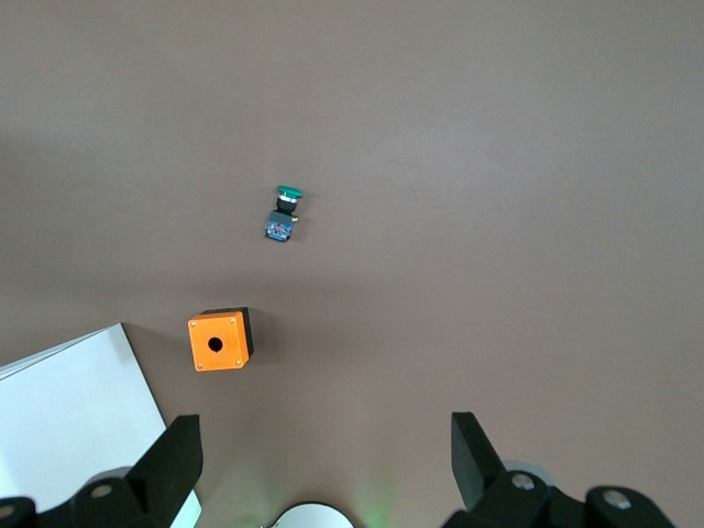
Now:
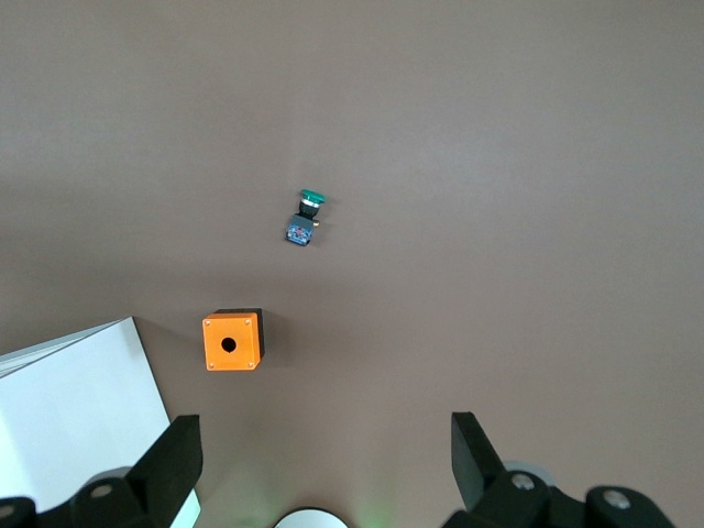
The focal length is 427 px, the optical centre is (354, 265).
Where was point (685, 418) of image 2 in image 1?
[677, 390]
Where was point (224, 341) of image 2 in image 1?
[211, 341]
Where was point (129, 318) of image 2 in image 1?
[117, 324]
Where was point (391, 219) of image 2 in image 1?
[369, 210]
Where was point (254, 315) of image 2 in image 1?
[239, 313]
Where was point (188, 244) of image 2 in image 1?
[171, 247]
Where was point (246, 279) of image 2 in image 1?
[230, 279]
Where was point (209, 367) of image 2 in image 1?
[198, 368]
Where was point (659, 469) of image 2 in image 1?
[654, 443]
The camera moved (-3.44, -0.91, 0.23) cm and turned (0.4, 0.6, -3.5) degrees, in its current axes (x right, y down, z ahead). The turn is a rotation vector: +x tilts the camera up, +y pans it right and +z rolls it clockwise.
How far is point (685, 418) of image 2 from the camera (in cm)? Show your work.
Same point in image 1: (677, 390)
Lens distortion: small
Corrected for the turn = (677, 390) rotated by (-0.4, -0.6, 3.5) degrees = (662, 412)
Parallax in x = 662 - 685 = -23 px
Pixels from centre = 662 - 354 = 308 px
Depth = (focal length * move right - pixels from centre * move ahead) / parallax = (427 * (-3.44) - 308 * 0.23) / (-23) = (-1468.88 - 70.84) / (-23) = -1539.72 / (-23) = 66.9 cm
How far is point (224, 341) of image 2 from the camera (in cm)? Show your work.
Same point in image 1: (211, 341)
Lens distortion: small
Corrected for the turn = (211, 341) rotated by (-0.4, -0.6, 3.5) degrees = (201, 335)
Parallax in x = 201 - 224 = -23 px
Pixels from centre = 201 - 354 = -153 px
Depth = (focal length * move right - pixels from centre * move ahead) / parallax = (427 * (-3.44) - (-153) * 0.23) / (-23) = (-1468.88 - (-35.19)) / (-23) = -1433.69 / (-23) = 62.3 cm
